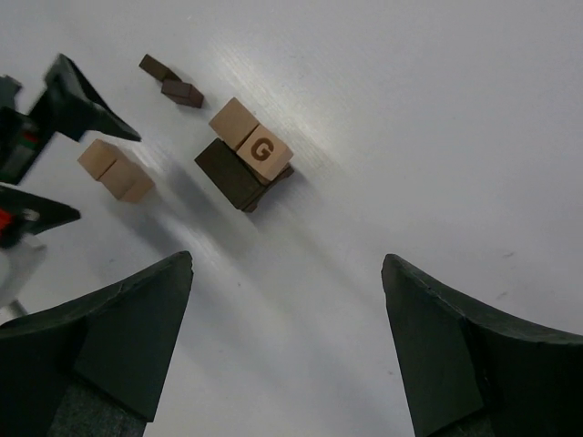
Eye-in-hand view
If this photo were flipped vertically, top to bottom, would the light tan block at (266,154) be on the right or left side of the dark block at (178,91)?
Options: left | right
right
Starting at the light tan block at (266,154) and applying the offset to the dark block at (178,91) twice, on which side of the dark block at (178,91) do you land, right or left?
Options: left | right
left
